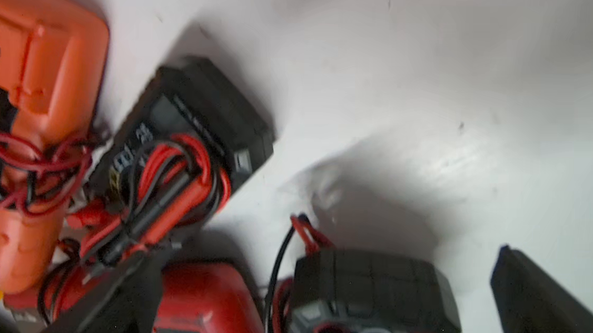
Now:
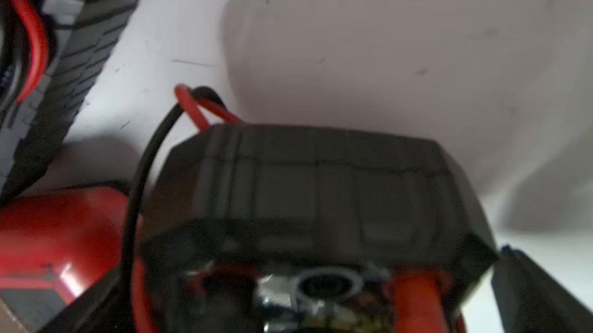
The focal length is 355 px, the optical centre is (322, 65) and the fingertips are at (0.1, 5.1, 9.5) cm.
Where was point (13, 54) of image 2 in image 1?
[214, 197]
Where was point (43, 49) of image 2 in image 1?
[228, 194]
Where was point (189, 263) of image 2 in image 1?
[308, 321]
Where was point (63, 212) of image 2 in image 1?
[205, 281]
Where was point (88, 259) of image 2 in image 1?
[222, 312]
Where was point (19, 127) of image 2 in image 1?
[194, 229]
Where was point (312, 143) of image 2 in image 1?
[369, 262]
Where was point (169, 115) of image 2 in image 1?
[288, 234]
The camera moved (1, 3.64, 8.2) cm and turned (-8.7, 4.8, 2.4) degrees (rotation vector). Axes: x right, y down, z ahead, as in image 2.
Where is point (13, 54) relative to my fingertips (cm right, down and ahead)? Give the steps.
In image 1: (214, 197)
Lens distortion: small
Corrected for the turn = (214, 197) rotated by (8.7, -4.8, -2.4) degrees = (191, 146)
Disparity in x = 191 - 13 = 178 px
Pixels from centre = 191 - 322 = -131 px
Depth = (focal length × move right - pixels from centre × move ahead) / disparity = (355 × 1 - (-131) × 8.2) / 178 = (355 - (-1074.2)) / 178 = 1429.2 / 178 = 8.0 cm
Right of the camera = (x - centre x) × depth / focal length = (13 - 322) × 8.0 / 355 = -7.0 cm
Down from the camera = (y - centre y) × depth / focal length = (54 - 65) × 8.0 / 355 = -0.2 cm
Offset = (right, down, depth) - fingertips = (-7.0, -0.2, 8.0) - (0.1, 5.1, 9.5) = (-7.1, -5.3, -1.5) cm
Is that point where the fingertips would close? no
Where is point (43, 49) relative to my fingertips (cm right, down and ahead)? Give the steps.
In image 1: (228, 194)
Lens distortion: small
Corrected for the turn = (228, 194) rotated by (8.7, -4.8, -2.4) degrees = (205, 142)
Disparity in x = 205 - 43 = 162 px
Pixels from centre = 205 - 322 = -117 px
Depth = (focal length × move right - pixels from centre × move ahead) / disparity = (355 × 1 - (-117) × 8.2) / 162 = (355 - (-959.4)) / 162 = 1314.4 / 162 = 8.1 cm
Right of the camera = (x - centre x) × depth / focal length = (43 - 322) × 8.1 / 355 = -6.4 cm
Down from the camera = (y - centre y) × depth / focal length = (49 - 65) × 8.1 / 355 = -0.4 cm
Offset = (right, down, depth) - fingertips = (-6.4, -0.4, 8.1) - (0.1, 5.1, 9.5) = (-6.5, -5.5, -1.4) cm
Is that point where the fingertips would close? no
